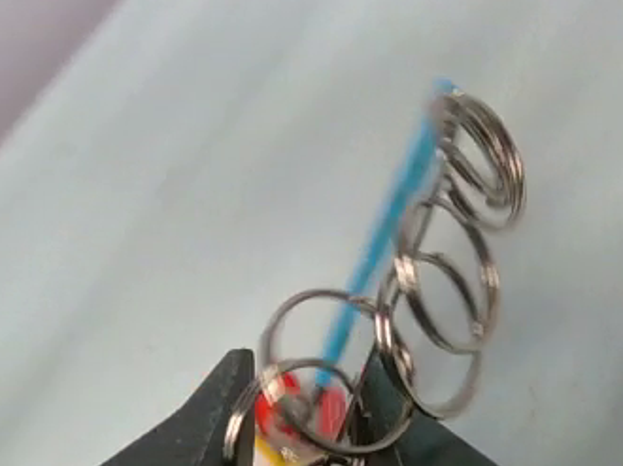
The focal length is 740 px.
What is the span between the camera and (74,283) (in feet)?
1.381

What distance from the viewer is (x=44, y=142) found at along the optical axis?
567mm

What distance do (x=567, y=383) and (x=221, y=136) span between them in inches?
10.67

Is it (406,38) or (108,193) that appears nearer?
(406,38)

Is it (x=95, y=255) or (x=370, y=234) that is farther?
(x=95, y=255)

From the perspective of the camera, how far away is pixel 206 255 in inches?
14.90

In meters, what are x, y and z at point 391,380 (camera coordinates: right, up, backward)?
(0.013, -0.025, -0.122)

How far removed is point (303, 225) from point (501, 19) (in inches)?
5.88

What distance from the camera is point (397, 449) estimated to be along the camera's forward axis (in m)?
0.094

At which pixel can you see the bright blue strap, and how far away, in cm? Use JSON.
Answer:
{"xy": [393, 216], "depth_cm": 32.5}

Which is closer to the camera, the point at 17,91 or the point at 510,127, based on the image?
the point at 510,127

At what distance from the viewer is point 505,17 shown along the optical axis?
1.266ft

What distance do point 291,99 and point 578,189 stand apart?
0.641 ft

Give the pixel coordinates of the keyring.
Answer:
(319, 453)

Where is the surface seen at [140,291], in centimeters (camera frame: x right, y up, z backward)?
(-8.9, -3.1, -38.6)

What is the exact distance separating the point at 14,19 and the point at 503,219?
0.531 metres

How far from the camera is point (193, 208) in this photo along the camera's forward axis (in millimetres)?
412

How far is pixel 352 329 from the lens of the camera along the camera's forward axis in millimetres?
295

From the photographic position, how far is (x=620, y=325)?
243 millimetres
